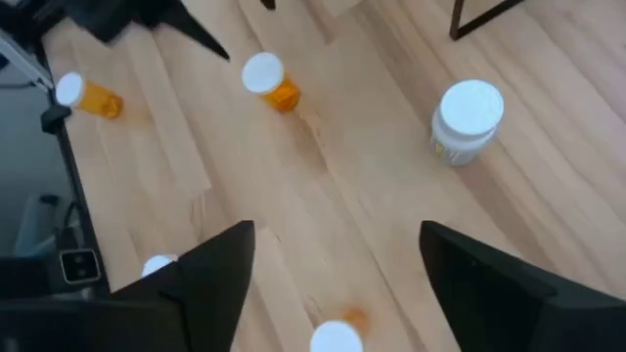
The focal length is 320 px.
The gripper is over the white bottle at (470, 110) and must go to the white cap at (264, 69). Which way across the image should it move, right or left?
left
To slip past the white bottle at (470, 110) without contact, should the gripper travel along the right or left part of the frame?
left
